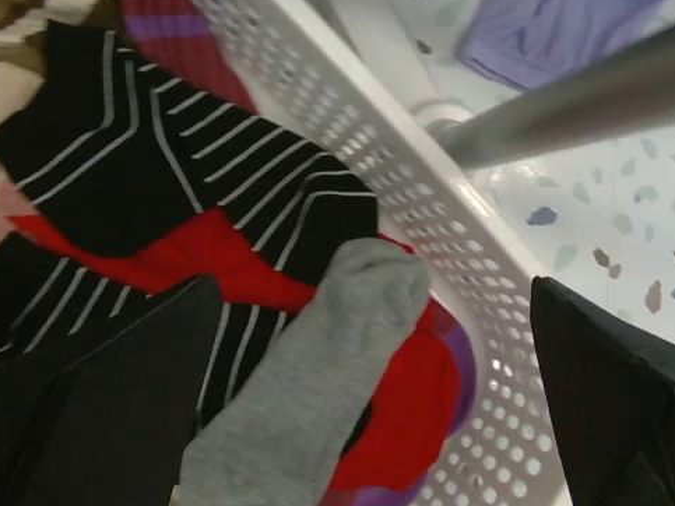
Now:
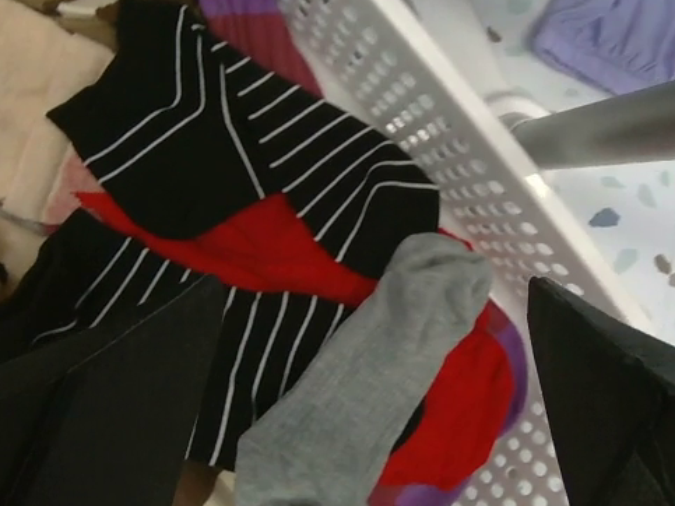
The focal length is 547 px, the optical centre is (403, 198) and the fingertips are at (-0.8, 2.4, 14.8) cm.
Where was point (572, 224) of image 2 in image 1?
[497, 221]
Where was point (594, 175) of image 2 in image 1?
[530, 176]
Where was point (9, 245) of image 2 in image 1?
out of view
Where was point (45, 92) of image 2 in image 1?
out of view
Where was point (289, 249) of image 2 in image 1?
[228, 261]
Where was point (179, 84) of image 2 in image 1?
[110, 106]
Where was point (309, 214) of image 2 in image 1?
[247, 226]
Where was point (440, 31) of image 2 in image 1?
[371, 45]
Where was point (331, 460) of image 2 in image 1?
[279, 466]
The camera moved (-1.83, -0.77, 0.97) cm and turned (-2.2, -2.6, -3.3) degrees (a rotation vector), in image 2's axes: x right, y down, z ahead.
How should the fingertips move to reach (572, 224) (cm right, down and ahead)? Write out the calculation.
In image 1: (497, 221)
Lens distortion: small
With the camera's turn undone = (497, 221) rotated by (2.2, 2.6, 3.3) degrees = (522, 206)
Disparity in x = 522 - 572 = -50 px
Pixels from centre = 522 - 403 = 119 px
Depth = (focal length · move right - pixels from centre · move ahead) / disparity = (547 · (-1.83) - 119 · 0.97) / (-50) = (-1001.01 - 115.43) / (-50) = -1116.44 / (-50) = 22.3 cm
Right of the camera = (x - centre x) · depth / focal length = (572 - 403) · 22.3 / 547 = 6.9 cm
Down from the camera = (y - centre y) · depth / focal length = (224 - 198) · 22.3 / 547 = 1.1 cm
From the fingertips = (right, down, depth) - fingertips = (6.9, 1.1, 22.3) - (-0.8, 2.4, 14.8) = (7.7, -1.3, 7.5) cm
Between the fingers? no
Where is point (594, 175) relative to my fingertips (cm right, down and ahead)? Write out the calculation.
In image 1: (530, 176)
Lens distortion: small
With the camera's turn undone = (530, 176) rotated by (2.2, 2.6, 3.3) degrees = (558, 163)
Disparity in x = 558 - 594 = -36 px
Pixels from centre = 558 - 403 = 155 px
Depth = (focal length · move right - pixels from centre · move ahead) / disparity = (547 · (-1.83) - 155 · 0.97) / (-36) = (-1001.01 - 150.35) / (-36) = -1151.36 / (-36) = 32.0 cm
Right of the camera = (x - centre x) · depth / focal length = (594 - 403) · 32.0 / 547 = 11.2 cm
Down from the camera = (y - centre y) · depth / focal length = (175 - 198) · 32.0 / 547 = -1.3 cm
From the fingertips = (right, down, depth) - fingertips = (11.2, -1.3, 32.0) - (-0.8, 2.4, 14.8) = (12.0, -3.7, 17.2) cm
Between the fingers? no
